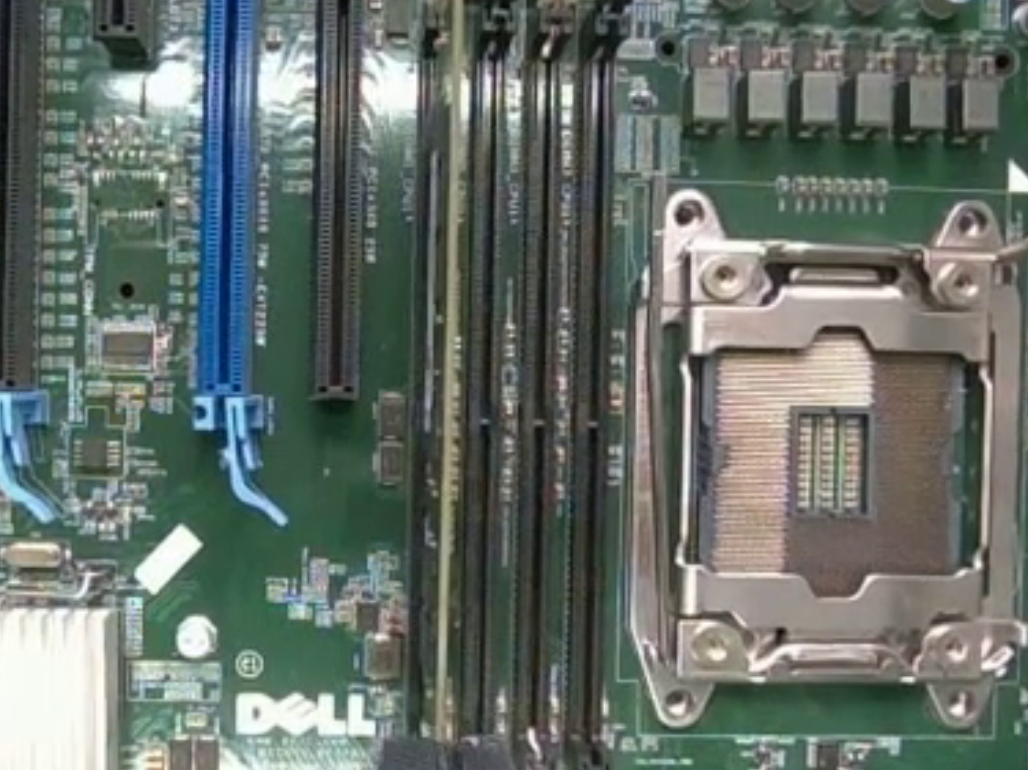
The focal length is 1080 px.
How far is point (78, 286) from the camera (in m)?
0.204
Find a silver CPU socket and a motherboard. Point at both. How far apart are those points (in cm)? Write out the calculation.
Silver CPU socket: at (829, 390), depth: about 20.7 cm
Motherboard: at (434, 193), depth: about 20.1 cm
Offset across the image: about 8.4 cm
Depth offset = 20.7 - 20.1 = 0.6 cm
Total distance = sqrt(offset across the image^2 + depth offset^2) = sqrt(8.4^2 + 0.6^2) = 8.4 cm
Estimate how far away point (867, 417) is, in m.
0.207
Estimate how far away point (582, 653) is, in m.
0.206
